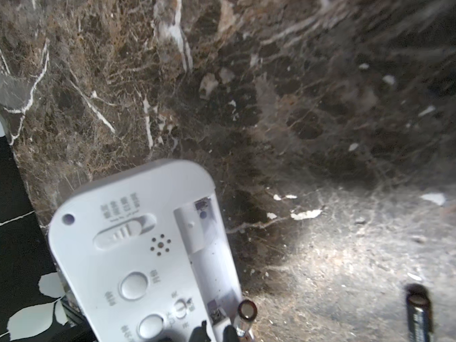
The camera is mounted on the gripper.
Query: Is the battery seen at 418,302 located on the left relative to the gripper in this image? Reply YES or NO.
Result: NO
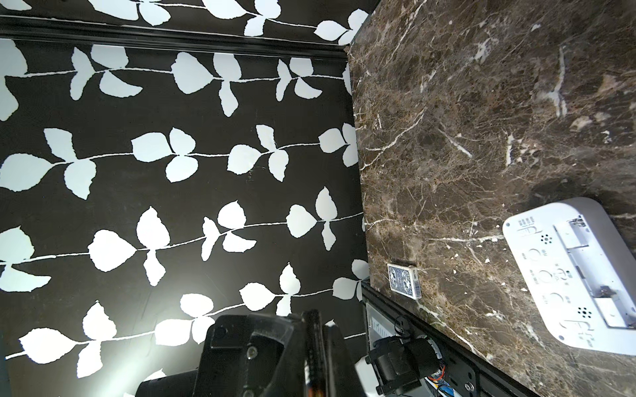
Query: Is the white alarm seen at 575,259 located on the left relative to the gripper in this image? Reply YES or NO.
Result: NO
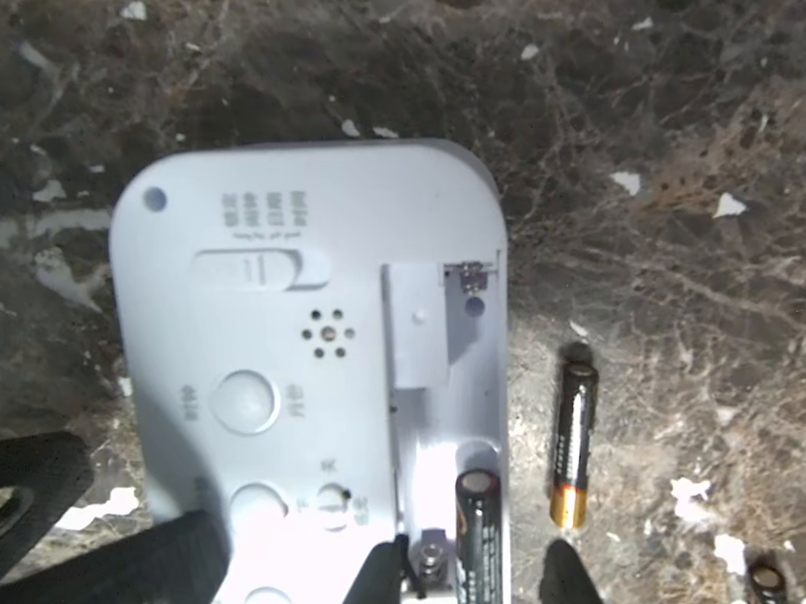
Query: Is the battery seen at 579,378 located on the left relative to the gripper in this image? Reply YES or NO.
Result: NO
